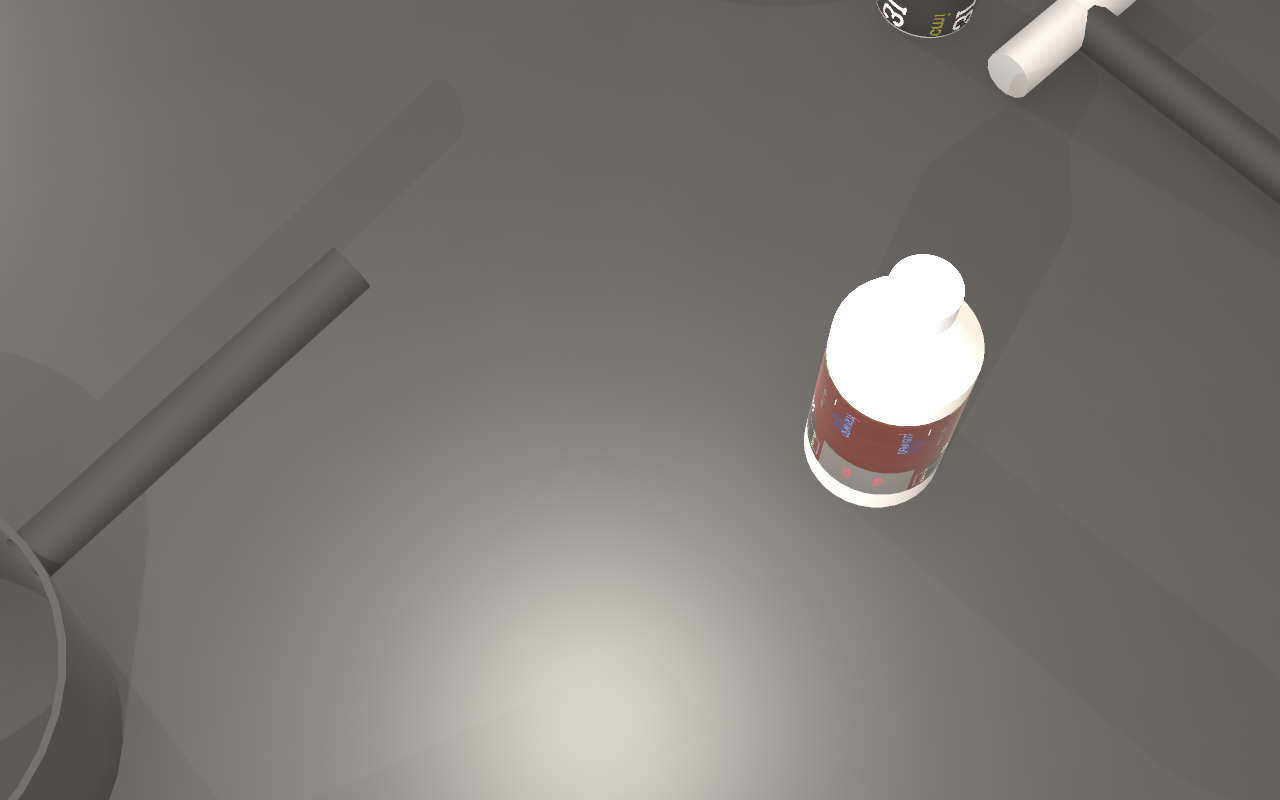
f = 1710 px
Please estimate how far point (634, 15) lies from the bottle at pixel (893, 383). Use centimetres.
31.0 centimetres.
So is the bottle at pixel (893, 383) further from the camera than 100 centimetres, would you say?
Nope.
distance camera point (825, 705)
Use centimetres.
73.8 centimetres.
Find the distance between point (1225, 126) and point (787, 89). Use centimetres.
21.8 centimetres.
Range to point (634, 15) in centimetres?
90.0 centimetres.
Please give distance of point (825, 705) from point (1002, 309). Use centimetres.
21.9 centimetres.
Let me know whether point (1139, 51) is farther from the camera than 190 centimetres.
Nope.
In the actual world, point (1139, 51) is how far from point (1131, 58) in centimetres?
0.5 centimetres.
